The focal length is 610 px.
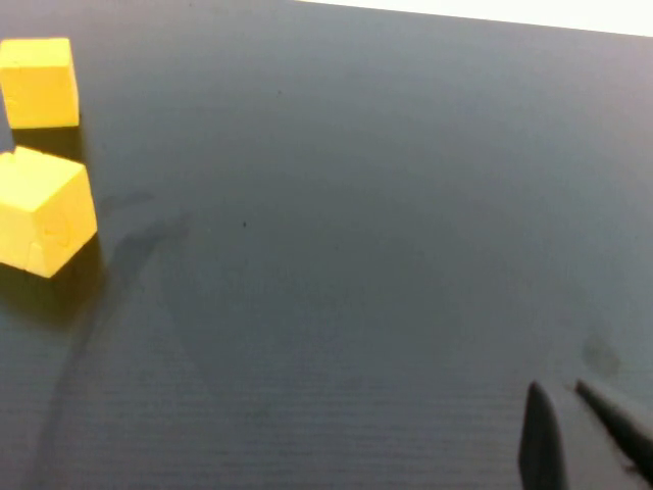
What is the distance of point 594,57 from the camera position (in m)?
0.515

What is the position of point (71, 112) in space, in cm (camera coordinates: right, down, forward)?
(-13.6, -7.7, 34.4)

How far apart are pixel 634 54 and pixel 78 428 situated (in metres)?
0.530

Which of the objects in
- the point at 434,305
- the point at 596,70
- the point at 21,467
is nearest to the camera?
the point at 21,467

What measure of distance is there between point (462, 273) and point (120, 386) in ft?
0.514

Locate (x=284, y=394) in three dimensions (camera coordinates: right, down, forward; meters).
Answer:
(-0.012, 0.051, 0.220)

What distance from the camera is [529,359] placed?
247 mm

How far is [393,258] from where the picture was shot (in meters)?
0.287

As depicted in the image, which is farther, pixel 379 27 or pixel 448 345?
pixel 379 27

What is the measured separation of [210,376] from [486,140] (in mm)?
249

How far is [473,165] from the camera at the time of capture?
362 mm

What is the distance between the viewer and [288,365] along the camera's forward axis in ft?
0.756

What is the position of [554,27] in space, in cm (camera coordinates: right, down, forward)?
(21.3, -20.4, 56.2)

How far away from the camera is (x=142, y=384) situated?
213 mm

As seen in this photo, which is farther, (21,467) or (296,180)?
(296,180)

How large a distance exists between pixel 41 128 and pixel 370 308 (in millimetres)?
215

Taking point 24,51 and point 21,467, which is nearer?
point 21,467

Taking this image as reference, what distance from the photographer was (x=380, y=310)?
25.9 cm

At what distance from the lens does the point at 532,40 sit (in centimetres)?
53.1

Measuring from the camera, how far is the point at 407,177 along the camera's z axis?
345 mm

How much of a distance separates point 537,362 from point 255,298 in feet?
0.379

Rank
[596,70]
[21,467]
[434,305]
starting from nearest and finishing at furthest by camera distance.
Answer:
[21,467] < [434,305] < [596,70]

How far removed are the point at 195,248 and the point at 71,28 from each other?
27.6 centimetres
